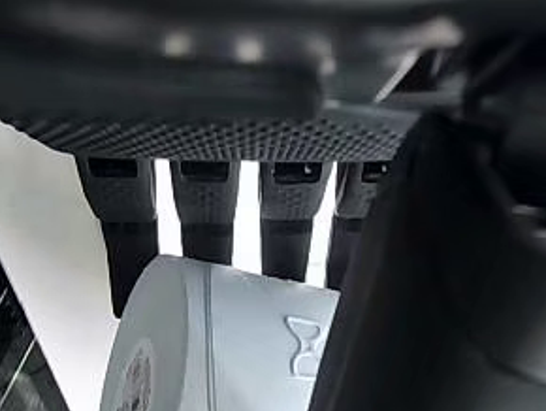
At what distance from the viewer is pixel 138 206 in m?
0.127

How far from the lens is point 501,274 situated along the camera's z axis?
44mm

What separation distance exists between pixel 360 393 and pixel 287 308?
5.8 cm

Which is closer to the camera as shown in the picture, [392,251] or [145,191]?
[392,251]

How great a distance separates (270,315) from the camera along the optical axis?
0.108 m

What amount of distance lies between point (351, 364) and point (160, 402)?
0.179 feet

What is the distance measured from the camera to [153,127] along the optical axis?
0.290ft

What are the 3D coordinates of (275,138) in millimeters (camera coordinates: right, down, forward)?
(0, -9, 84)

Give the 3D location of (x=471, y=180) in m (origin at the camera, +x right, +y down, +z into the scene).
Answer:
(0.016, -0.002, 0.047)

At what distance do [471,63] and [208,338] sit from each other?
0.210 ft

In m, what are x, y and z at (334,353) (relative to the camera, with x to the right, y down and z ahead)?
(0.007, 0.016, 0.059)

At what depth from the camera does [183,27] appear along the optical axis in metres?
0.049

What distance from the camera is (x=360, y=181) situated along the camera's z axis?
12.0cm

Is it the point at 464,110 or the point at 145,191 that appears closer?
the point at 464,110

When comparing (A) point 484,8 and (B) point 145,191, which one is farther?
(B) point 145,191

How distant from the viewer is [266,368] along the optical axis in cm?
9.8

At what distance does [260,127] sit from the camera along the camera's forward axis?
0.079 m

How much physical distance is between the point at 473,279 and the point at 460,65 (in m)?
0.020

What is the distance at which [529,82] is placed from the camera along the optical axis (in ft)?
0.167
